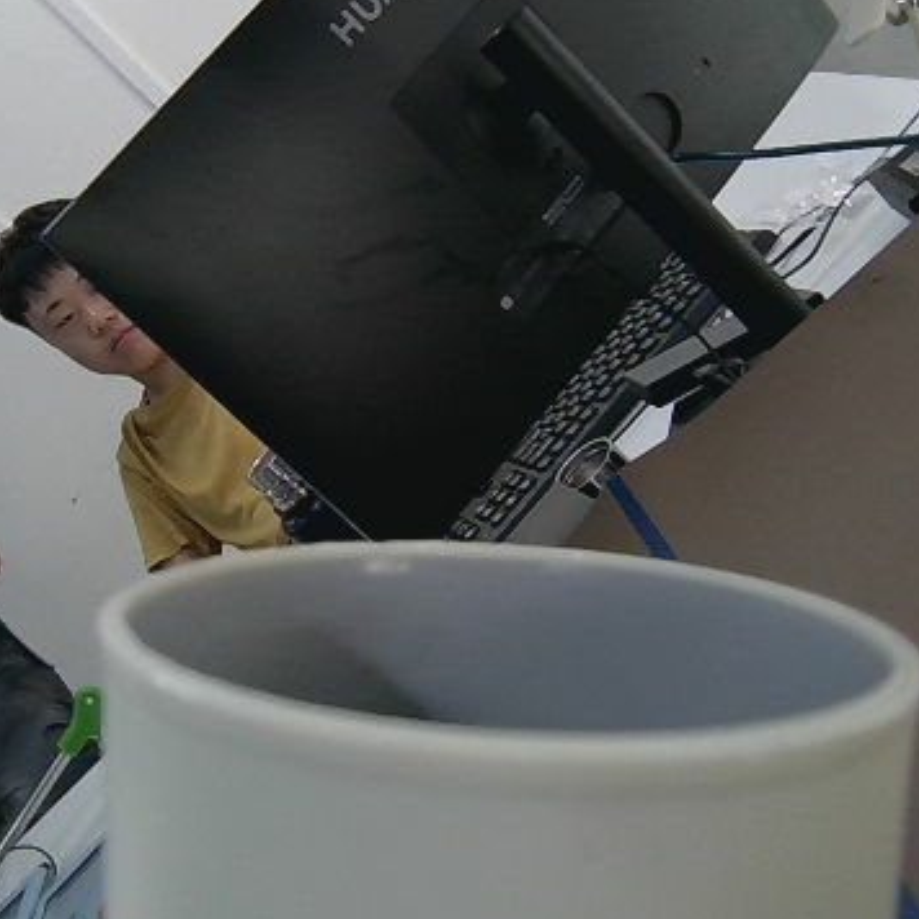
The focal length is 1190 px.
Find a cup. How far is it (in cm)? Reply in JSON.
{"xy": [478, 819], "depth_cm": 8.9}
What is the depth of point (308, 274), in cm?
74.5
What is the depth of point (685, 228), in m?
0.737
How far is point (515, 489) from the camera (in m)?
0.946
